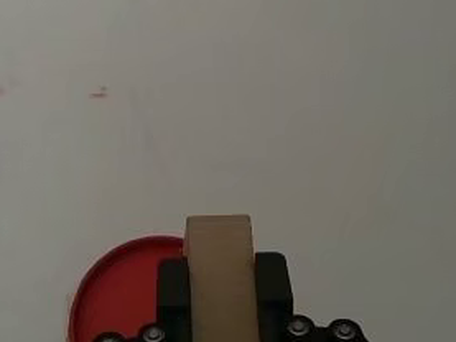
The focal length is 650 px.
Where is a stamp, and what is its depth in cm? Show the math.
Location: (221, 303)
Edges: (192, 310), (256, 306)
Size in pixels = sqrt((256 - 192)^2 + (310 - 306)^2) = 64 px
True size ≈ 1.6 cm
Distance = focal length * true size / size in pixels = 650 * 1.6 / 64 = 16.2 cm
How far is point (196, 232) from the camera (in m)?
0.174
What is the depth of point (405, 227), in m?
0.275
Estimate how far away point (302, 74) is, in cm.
31.2
